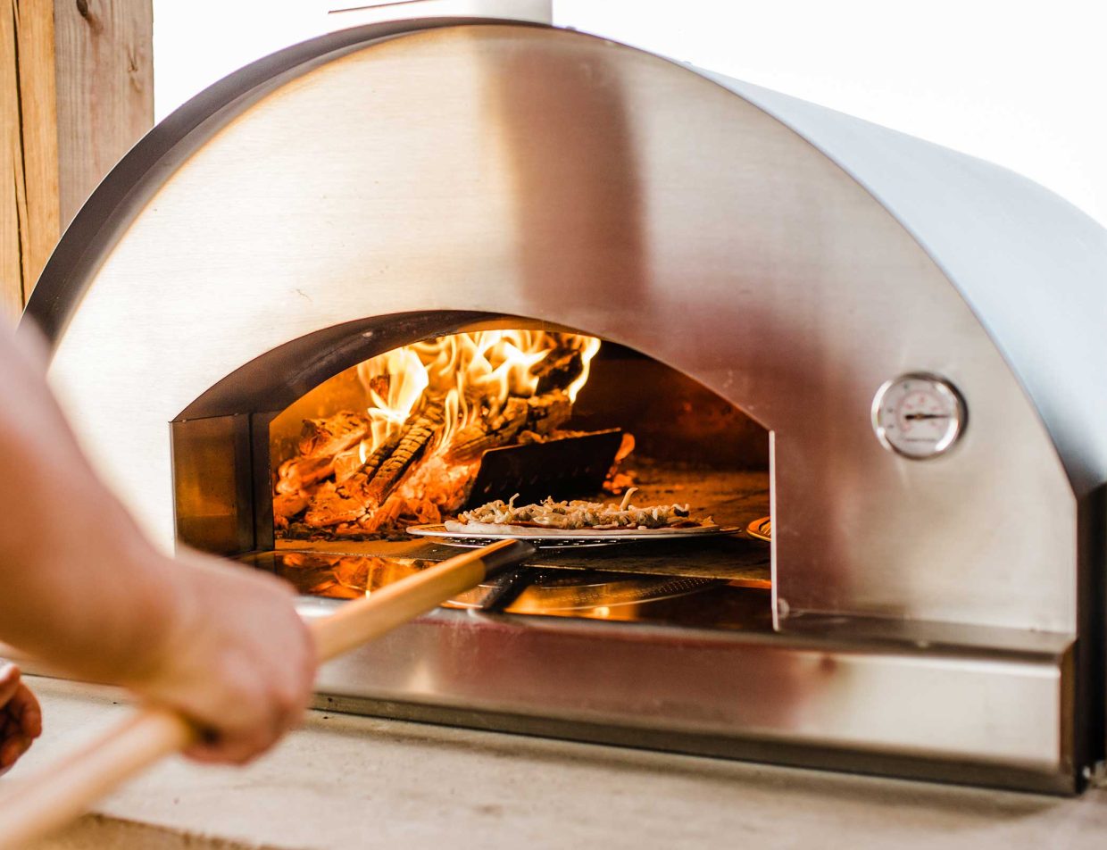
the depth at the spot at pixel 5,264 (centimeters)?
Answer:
182.2
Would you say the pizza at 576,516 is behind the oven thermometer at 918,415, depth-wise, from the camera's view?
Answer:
Yep.
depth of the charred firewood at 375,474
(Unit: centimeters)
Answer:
175.8
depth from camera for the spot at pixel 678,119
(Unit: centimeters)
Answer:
130.0
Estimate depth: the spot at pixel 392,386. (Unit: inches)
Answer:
70.8
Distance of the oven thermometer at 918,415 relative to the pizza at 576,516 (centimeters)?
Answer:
44.1
